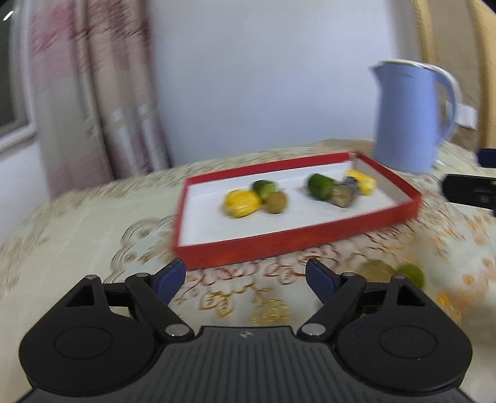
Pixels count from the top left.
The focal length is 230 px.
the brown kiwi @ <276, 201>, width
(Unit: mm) about 29 mm
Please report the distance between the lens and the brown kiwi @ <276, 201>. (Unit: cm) about 29.8 cm
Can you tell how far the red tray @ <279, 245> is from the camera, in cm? about 23.2 cm
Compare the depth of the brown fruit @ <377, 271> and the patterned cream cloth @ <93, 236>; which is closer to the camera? the brown fruit
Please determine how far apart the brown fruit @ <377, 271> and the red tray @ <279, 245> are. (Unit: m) about 0.102 m
